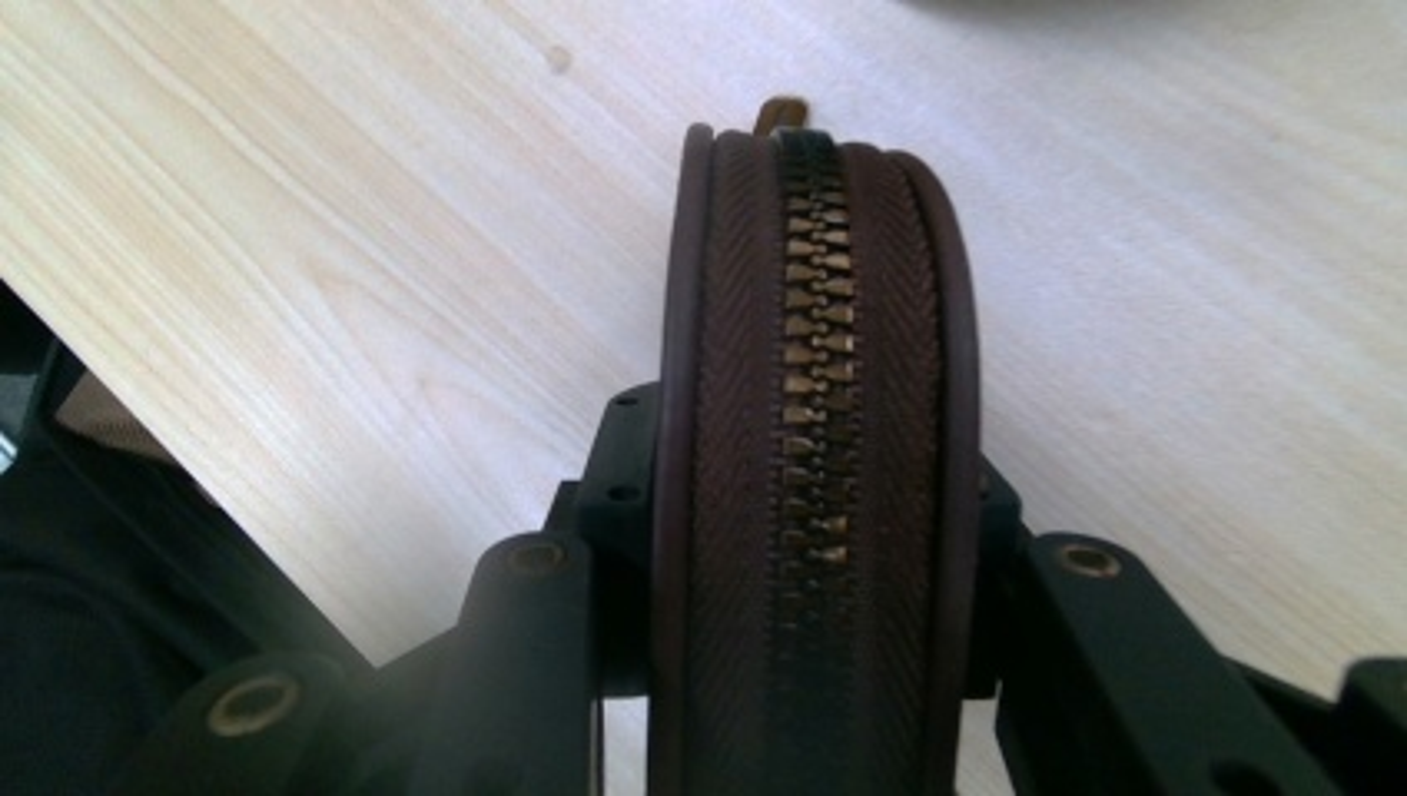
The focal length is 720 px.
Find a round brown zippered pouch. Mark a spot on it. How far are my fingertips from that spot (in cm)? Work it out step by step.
Where the fingertips would meet: pixel (759, 439), depth ~ 11.2 cm
Round brown zippered pouch: pixel (817, 459), depth ~ 6.6 cm
Ahead = object depth - fingertip depth = 6.6 - 11.2 = -4.6 cm
Right of the fingertips ~ 0.2 cm
Down from the fingertips ~ -0.1 cm
Total distance = sqrt(ahead**2 + right**2 + down**2) = sqrt((-4.6)**2 + 0.2**2 + (-0.1)**2) = 4.6 cm
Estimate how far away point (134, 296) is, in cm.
19.9
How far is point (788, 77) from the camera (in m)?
0.15
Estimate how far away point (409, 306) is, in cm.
17.7
